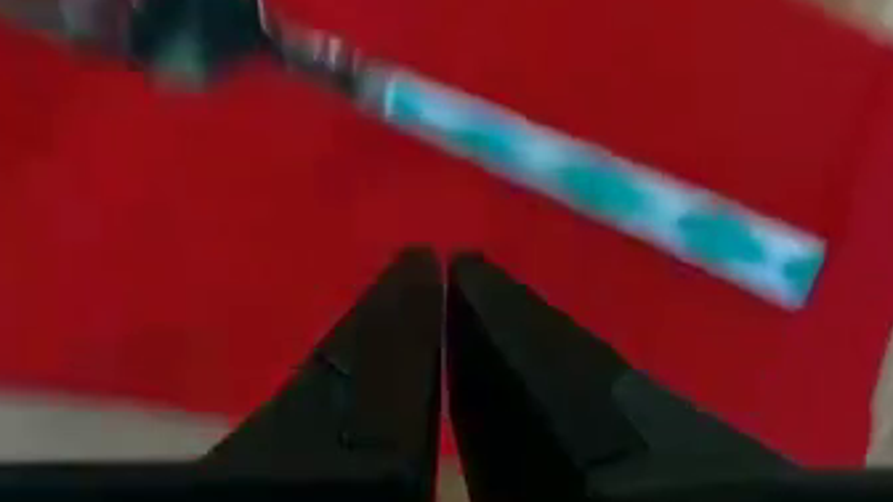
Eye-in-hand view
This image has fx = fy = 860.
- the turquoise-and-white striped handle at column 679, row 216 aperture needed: 1.5 cm
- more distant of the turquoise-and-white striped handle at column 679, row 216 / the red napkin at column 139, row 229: the turquoise-and-white striped handle
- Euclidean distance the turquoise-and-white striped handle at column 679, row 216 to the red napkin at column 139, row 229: 12.7 cm
